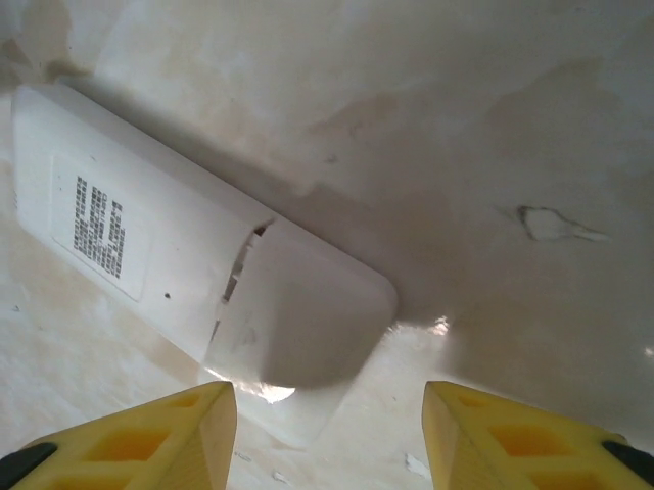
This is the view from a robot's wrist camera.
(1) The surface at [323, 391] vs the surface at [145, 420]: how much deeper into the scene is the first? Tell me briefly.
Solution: Something like 3.2 centimeters.
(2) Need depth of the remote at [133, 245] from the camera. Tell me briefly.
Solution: Roughly 11.3 centimeters from the viewpoint.
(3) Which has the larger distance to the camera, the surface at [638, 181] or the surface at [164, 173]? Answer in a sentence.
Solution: My answer is the surface at [164, 173].
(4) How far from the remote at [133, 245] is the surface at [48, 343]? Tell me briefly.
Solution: Straight line: 12.0 centimeters.
